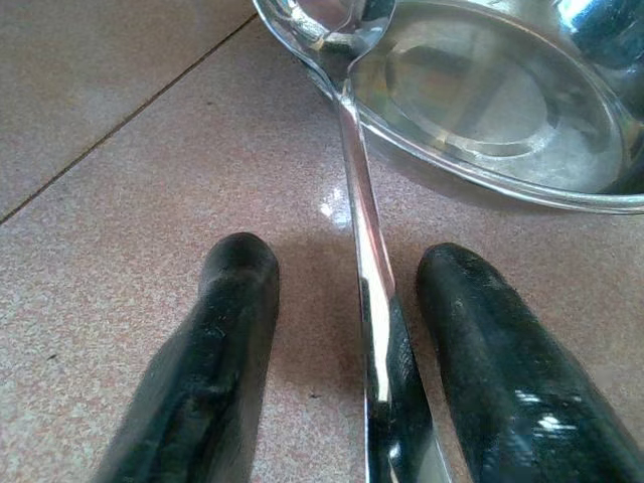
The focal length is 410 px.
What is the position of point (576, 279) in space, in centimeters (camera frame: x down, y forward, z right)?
(1.2, 12.4, 7.8)

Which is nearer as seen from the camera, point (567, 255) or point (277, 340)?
point (277, 340)

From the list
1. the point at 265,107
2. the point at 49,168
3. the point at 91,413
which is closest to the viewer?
the point at 91,413

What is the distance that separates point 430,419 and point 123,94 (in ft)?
0.46

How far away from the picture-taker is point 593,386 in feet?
0.19

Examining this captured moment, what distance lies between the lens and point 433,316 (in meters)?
0.09

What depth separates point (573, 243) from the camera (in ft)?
0.43

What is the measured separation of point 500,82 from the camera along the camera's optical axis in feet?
0.56

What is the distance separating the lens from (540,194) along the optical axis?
0.12 metres

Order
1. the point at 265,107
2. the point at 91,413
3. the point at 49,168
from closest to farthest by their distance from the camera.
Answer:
the point at 91,413 → the point at 49,168 → the point at 265,107

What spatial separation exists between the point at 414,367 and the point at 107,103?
132mm

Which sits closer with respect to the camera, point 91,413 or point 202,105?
point 91,413

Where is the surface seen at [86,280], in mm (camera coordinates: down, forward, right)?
(11, 108, -64)

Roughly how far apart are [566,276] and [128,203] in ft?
0.45

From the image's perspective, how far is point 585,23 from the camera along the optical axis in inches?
6.87

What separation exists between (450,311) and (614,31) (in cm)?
16.7

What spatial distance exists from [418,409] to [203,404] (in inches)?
1.65

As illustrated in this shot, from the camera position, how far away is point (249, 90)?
14.9 centimetres

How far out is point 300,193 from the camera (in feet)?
0.42

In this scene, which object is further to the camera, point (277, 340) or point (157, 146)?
point (157, 146)

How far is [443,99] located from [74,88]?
136mm

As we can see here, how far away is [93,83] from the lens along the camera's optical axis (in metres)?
0.14

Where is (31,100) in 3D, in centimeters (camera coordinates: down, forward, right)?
(-4.7, 13.6, -9.9)
